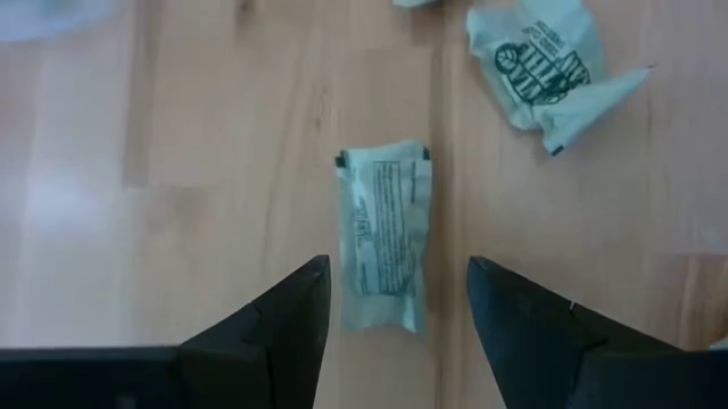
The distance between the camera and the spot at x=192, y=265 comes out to 129 millimeters.
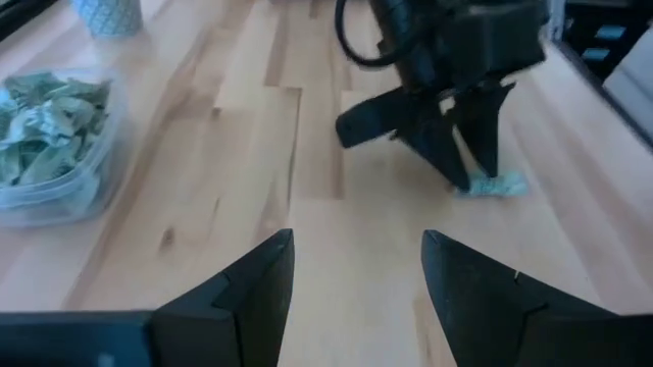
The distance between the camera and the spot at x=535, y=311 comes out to 58 millimeters.
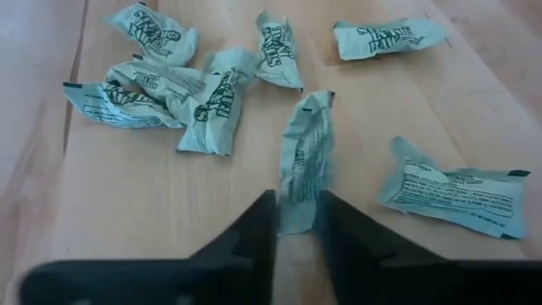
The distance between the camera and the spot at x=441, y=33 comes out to 146 millimeters.
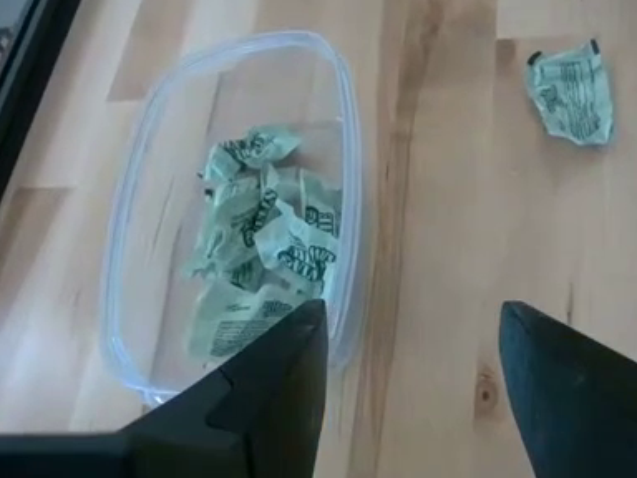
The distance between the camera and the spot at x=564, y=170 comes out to 201 millimeters.
